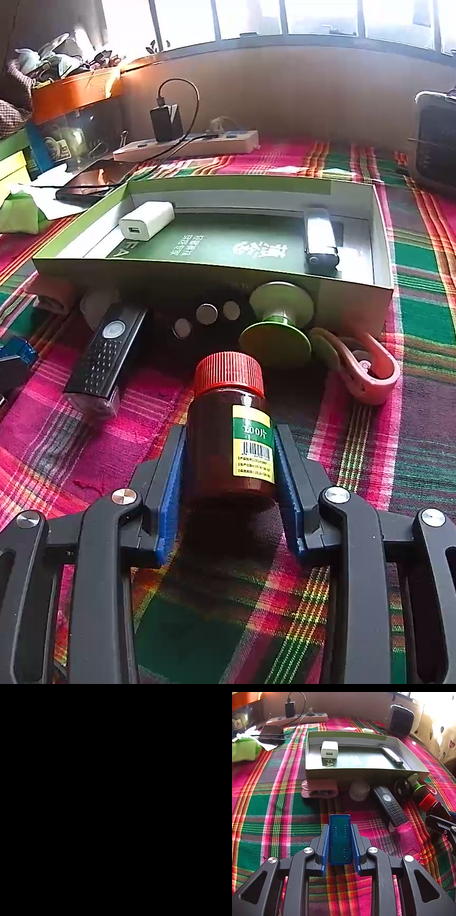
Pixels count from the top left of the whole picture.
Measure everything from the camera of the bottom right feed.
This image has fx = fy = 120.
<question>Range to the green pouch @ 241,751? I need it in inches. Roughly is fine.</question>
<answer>7 inches</answer>
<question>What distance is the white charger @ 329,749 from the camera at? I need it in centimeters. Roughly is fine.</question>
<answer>21 centimeters</answer>
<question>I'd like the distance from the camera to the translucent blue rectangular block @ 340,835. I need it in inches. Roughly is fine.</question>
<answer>4 inches</answer>
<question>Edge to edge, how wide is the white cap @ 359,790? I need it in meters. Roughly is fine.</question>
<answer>0.03 meters</answer>
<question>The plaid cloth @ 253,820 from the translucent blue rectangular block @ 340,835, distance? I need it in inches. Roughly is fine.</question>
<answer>5 inches</answer>
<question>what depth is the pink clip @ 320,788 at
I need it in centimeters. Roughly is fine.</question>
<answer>15 centimeters</answer>
